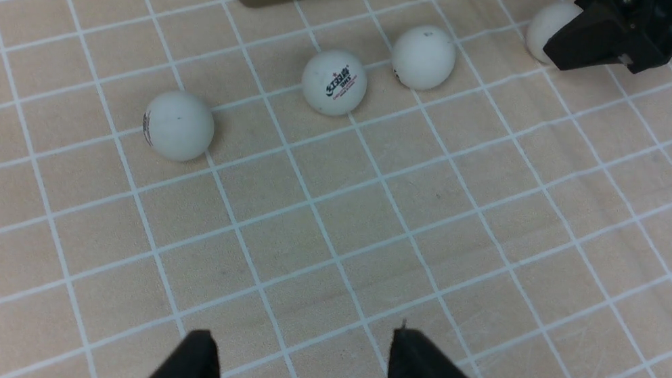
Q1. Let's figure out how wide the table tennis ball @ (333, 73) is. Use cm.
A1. 3.9 cm

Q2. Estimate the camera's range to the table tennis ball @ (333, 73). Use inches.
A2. 14.1 in

